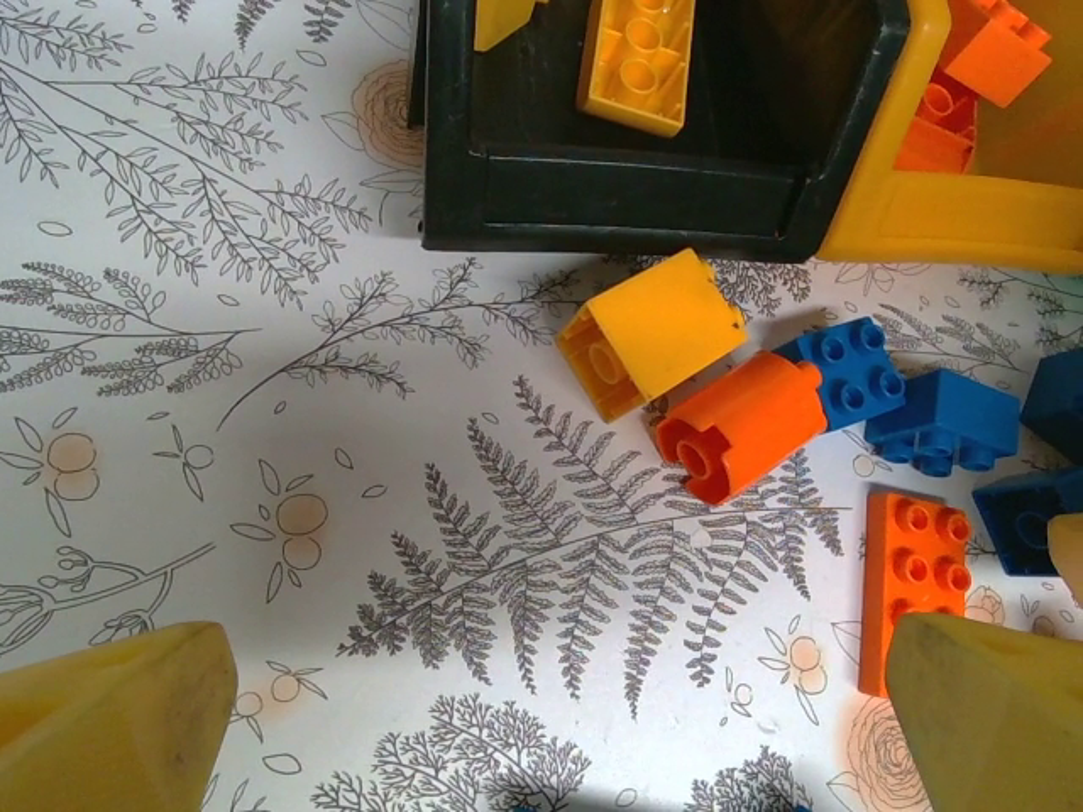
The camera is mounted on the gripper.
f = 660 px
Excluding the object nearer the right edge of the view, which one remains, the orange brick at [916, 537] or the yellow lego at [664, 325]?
the yellow lego

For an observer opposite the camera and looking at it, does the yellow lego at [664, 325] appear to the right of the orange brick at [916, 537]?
yes

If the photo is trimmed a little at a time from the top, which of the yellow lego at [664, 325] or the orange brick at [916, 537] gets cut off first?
the yellow lego

